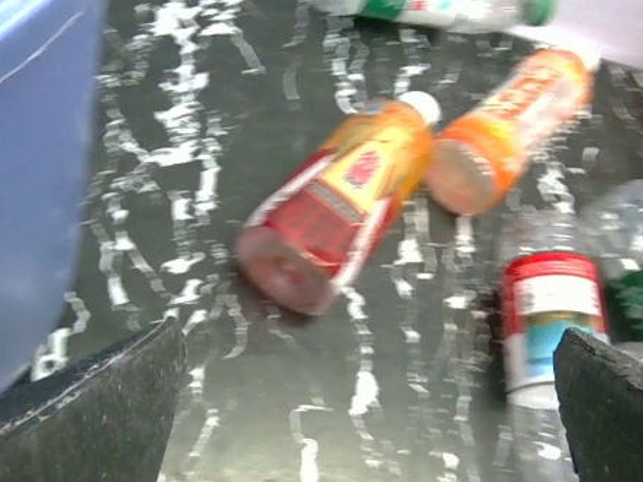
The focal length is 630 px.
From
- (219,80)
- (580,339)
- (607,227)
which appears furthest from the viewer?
(607,227)

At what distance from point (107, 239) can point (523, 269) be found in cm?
26.2

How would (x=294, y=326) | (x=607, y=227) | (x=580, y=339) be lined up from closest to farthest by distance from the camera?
(x=580, y=339)
(x=294, y=326)
(x=607, y=227)

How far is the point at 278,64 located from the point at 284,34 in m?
0.03

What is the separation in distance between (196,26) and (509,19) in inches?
11.36

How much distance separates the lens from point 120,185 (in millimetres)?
397

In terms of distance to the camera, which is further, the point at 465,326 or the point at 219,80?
the point at 219,80

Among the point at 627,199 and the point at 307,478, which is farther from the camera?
the point at 627,199

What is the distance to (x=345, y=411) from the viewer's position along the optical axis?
1.226 feet

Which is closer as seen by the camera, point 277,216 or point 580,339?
point 580,339

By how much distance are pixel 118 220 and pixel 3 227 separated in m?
0.21

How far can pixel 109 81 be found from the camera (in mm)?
431

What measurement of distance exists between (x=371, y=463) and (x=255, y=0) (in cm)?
36.1

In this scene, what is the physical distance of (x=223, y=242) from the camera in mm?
401

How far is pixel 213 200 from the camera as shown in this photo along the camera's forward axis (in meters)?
0.41

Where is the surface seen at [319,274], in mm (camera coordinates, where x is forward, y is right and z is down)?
(346, 0, 18)

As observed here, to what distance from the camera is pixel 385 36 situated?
21.02 inches

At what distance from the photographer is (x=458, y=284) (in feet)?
1.44

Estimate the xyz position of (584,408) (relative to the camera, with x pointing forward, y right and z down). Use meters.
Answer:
(0.120, 0.053, 0.034)

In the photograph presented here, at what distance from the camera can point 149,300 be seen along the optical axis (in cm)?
37.0

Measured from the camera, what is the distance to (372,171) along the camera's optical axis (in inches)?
14.89

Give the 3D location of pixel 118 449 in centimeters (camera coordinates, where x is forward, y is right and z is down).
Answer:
(11.5, -3.6, 3.8)
